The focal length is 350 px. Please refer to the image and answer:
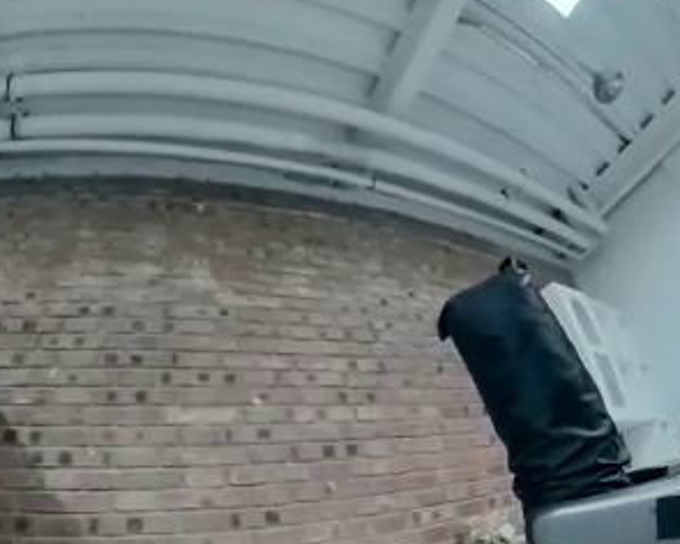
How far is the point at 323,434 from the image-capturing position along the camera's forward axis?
0.97 metres

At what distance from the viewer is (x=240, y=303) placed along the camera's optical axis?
1165 millimetres

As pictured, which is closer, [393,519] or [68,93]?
[393,519]

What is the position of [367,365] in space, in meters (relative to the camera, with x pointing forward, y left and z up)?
(1.219, -0.105, -0.320)

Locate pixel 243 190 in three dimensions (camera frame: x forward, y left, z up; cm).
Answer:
(161.2, 42.5, 38.8)

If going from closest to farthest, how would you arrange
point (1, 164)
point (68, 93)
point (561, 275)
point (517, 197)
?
point (68, 93) → point (1, 164) → point (517, 197) → point (561, 275)

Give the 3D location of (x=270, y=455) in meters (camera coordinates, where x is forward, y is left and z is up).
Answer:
(0.852, 0.175, -0.498)

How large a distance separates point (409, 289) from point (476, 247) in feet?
2.62

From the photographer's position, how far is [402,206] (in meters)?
2.01

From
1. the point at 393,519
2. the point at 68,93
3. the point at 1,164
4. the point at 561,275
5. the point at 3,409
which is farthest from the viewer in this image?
the point at 561,275

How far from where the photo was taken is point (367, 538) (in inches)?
31.75

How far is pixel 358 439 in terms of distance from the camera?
100.7 centimetres

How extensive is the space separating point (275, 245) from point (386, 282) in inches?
19.59

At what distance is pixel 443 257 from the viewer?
1935 millimetres

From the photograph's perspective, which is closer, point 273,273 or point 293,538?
point 293,538

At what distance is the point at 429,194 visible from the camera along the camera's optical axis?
195.2cm

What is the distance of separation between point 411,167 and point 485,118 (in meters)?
0.71

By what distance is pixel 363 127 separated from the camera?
5.040 feet

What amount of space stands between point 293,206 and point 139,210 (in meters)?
0.69

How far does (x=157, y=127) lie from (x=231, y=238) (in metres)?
0.53

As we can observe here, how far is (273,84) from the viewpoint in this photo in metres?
1.68

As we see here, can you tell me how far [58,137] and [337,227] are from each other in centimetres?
123.6

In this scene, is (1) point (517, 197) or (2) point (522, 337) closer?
(2) point (522, 337)
